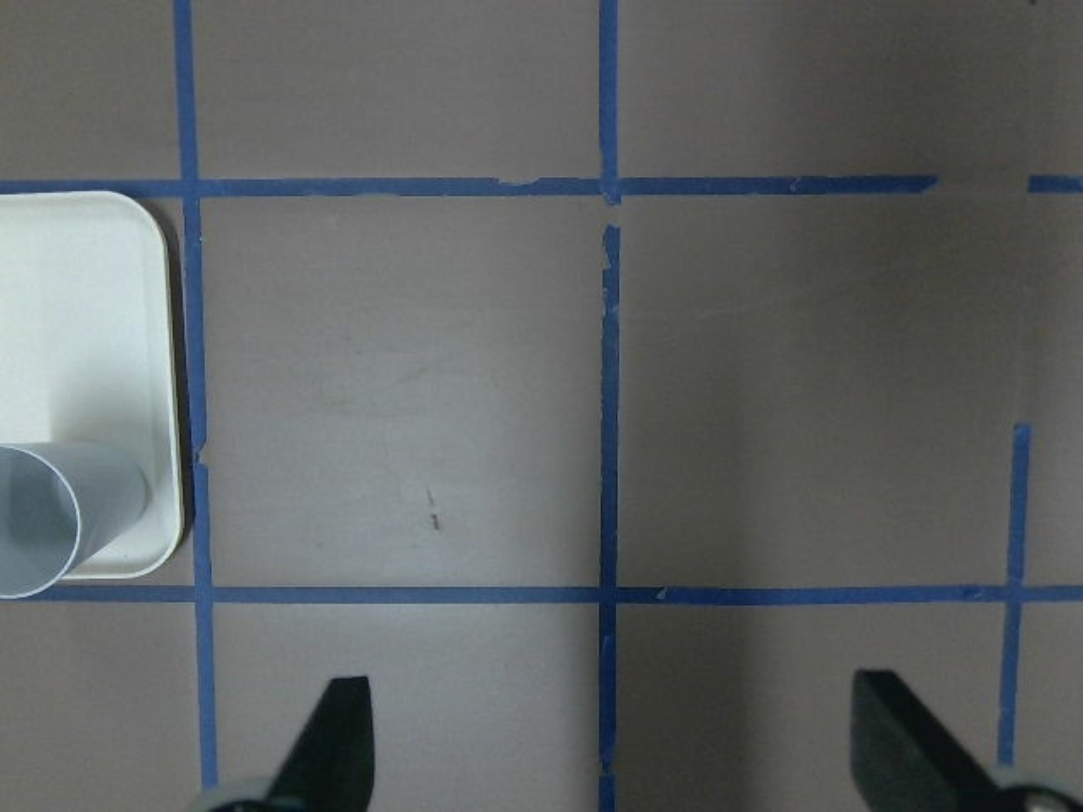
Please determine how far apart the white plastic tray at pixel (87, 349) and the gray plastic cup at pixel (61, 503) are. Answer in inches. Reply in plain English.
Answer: Around 3.6 inches, point to point.
